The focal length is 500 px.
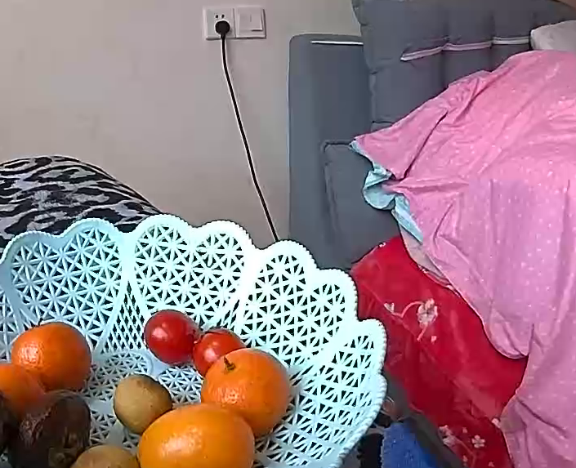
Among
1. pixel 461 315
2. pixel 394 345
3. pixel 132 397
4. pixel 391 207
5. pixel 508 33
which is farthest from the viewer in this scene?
pixel 508 33

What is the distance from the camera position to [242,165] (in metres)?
1.381

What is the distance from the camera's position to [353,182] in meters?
1.274

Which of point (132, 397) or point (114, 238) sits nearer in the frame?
point (132, 397)

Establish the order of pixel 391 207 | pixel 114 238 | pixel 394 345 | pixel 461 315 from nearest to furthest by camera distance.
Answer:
pixel 114 238 < pixel 461 315 < pixel 394 345 < pixel 391 207

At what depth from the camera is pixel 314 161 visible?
135.4 centimetres

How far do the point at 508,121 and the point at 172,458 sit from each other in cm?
113.9

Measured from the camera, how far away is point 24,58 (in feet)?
3.318

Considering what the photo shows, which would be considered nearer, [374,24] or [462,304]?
[462,304]

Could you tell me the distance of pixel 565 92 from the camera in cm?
102.2

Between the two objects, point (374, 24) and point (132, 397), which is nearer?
point (132, 397)

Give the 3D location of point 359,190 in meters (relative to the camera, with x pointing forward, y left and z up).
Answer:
(1.268, -0.182, 0.110)

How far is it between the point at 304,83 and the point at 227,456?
1267mm

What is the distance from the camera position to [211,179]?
1344 millimetres

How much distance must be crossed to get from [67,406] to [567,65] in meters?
1.356

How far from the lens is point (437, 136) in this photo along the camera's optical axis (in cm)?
119.9

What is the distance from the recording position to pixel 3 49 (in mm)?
979

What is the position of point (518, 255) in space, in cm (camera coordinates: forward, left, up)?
(87.0, -43.4, -2.9)

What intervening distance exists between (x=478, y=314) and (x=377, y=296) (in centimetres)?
28.7

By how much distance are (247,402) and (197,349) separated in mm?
54

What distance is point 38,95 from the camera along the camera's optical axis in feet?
3.464

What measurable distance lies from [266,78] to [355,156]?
1.090 ft

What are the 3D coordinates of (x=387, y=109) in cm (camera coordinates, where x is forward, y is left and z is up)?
(133.0, -28.0, 33.9)
